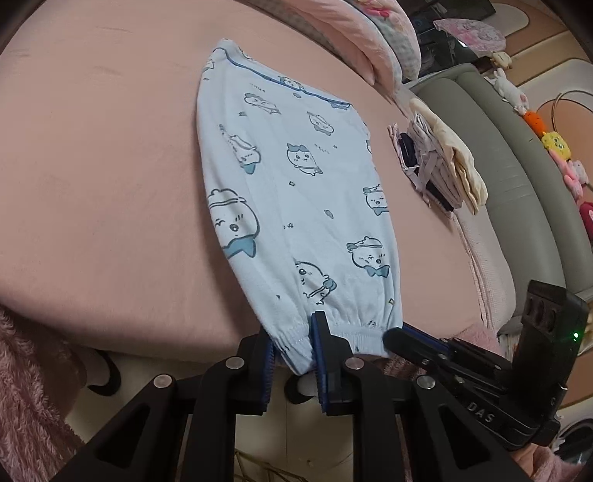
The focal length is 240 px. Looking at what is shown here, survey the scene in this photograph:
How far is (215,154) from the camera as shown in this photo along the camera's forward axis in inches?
5.65

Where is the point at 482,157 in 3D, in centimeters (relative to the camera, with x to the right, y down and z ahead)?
(93.1, -43.1, 86.5)

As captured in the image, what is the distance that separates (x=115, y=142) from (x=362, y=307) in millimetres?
218

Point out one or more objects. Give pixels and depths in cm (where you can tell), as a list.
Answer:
- pink bed (84, 165)
- pale blue printed garment (296, 192): 18.3 cm

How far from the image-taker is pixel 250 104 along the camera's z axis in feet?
0.637

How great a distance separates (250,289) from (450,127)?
144.7cm

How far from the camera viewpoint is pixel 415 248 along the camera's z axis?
1.049 ft

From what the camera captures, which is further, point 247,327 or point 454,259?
point 454,259

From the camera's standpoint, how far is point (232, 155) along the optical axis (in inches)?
5.98

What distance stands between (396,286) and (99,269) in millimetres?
220

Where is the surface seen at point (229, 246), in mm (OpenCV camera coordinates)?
(-33, 3, 115)

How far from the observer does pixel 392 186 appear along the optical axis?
1.167 ft

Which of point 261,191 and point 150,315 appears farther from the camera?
point 261,191

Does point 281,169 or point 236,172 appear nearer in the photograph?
point 236,172

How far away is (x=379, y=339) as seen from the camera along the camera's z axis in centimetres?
16.7

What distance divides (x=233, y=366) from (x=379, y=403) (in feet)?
0.160

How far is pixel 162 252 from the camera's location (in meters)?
0.120

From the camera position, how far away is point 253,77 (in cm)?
22.3
